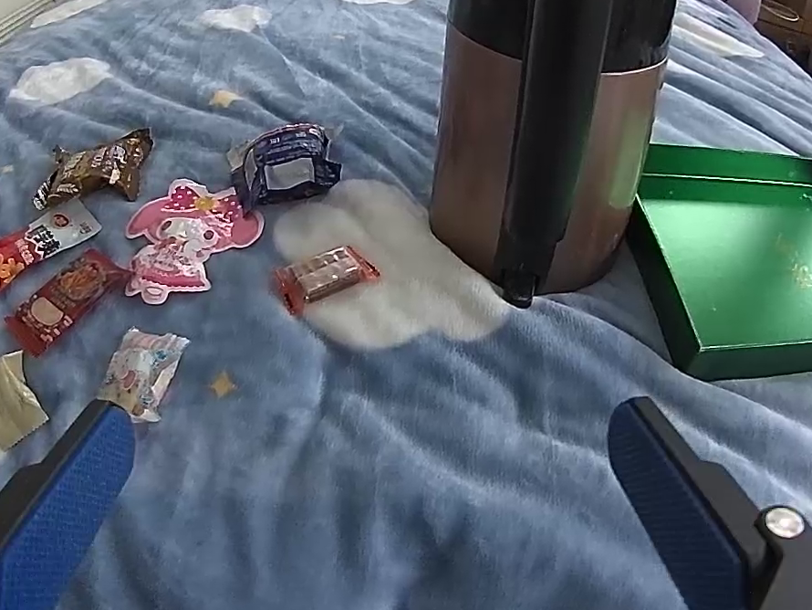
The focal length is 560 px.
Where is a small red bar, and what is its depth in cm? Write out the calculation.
Location: (327, 274)
Endpoints: (279, 295), (363, 258)
Size in pixels = sqrt((363 - 279)^2 + (295 - 258)^2) = 92 px
Real size ≈ 5.8 cm
Distance from the camera = focal length * real size / size in pixels = 560 * 5.8 / 92 = 35.3 cm
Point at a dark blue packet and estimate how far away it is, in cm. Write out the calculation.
Location: (288, 167)
Endpoints: (274, 127), (293, 201)
Size in pixels = sqrt((293 - 274)^2 + (201 - 127)^2) = 76 px
Real size ≈ 5.7 cm
Distance from the camera = focal length * real size / size in pixels = 560 * 5.7 / 76 = 42.0 cm
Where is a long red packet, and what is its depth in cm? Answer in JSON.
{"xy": [15, 258], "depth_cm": 36.3}
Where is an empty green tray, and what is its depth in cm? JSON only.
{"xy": [790, 258], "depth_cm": 36.3}
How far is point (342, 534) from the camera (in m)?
0.230
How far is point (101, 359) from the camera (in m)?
0.306
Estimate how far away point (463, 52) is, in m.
0.292
